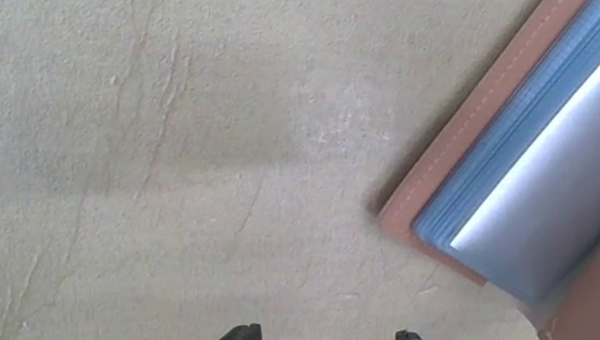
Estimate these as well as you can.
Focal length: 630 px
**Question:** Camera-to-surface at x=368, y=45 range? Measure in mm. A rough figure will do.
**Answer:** The surface at x=368, y=45 sits about 185 mm away.

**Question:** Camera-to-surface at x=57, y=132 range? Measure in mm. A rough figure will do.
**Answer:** The surface at x=57, y=132 sits about 178 mm away.

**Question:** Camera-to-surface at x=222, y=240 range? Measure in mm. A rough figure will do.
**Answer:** The surface at x=222, y=240 sits about 201 mm away.

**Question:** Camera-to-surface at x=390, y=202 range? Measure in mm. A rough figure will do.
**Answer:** The surface at x=390, y=202 sits about 205 mm away.

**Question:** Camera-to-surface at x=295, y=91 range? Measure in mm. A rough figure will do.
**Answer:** The surface at x=295, y=91 sits about 186 mm away.

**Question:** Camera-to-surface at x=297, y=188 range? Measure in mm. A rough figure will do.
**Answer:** The surface at x=297, y=188 sits about 198 mm away.

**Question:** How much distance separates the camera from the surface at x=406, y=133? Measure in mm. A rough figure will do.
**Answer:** It's 198 mm away.

